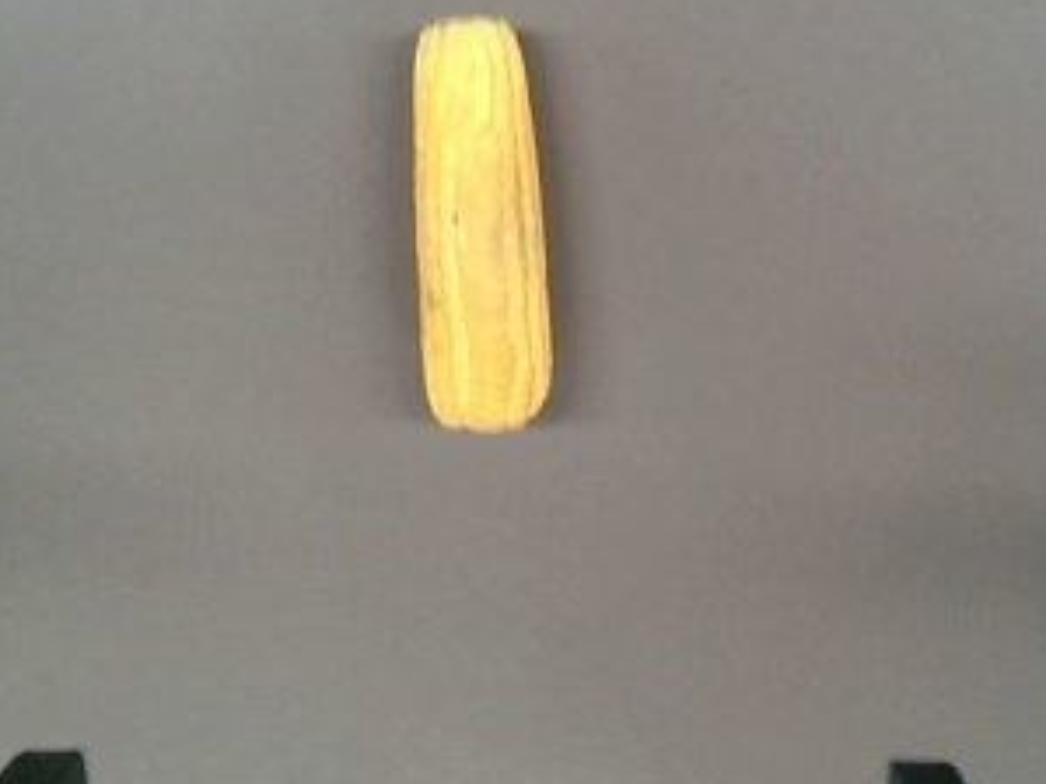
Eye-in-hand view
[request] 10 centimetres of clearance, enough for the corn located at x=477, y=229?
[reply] Yes.
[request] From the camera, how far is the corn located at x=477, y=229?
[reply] I'd estimate 49.5 centimetres.
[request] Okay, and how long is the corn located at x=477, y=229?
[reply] It measures roughly 15.6 centimetres.
